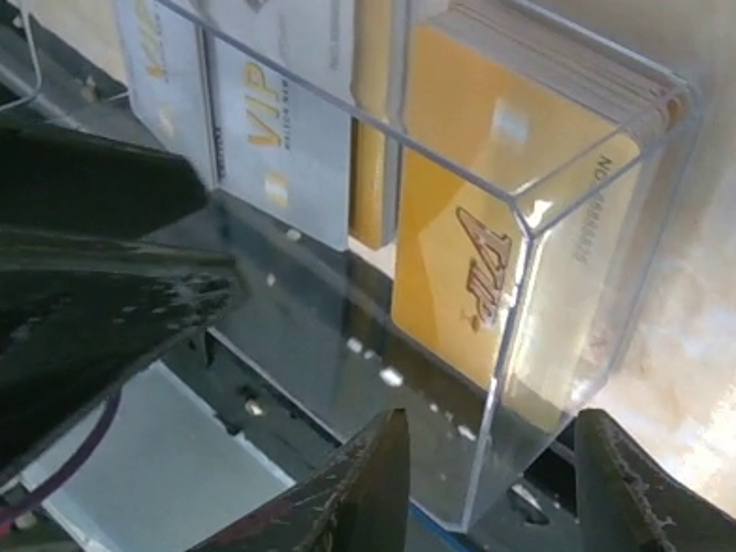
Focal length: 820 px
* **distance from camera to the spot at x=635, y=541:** 82 millimeters
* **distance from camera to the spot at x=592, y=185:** 152 millimeters
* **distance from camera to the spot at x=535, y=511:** 266 millimeters
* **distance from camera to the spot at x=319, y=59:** 213 millimeters
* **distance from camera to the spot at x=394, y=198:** 230 millimeters
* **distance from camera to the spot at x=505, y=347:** 173 millimeters
